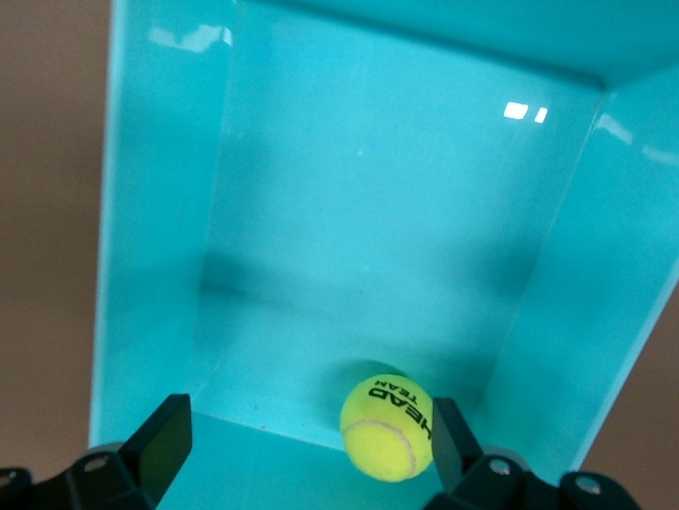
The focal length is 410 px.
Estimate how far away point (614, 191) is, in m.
0.202
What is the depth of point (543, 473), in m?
0.203
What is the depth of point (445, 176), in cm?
25.3
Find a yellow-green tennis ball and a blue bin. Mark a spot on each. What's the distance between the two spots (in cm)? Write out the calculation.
Yellow-green tennis ball: at (385, 420), depth ≈ 24.2 cm
Blue bin: at (425, 190), depth ≈ 25.6 cm
Difference across the image ≈ 14.0 cm
Depth difference = 25.6 − 24.2 = 1.4 cm
Distance = √(difference across the image² + depth difference²) = √(14.0² + 1.4²) = 14.1 cm
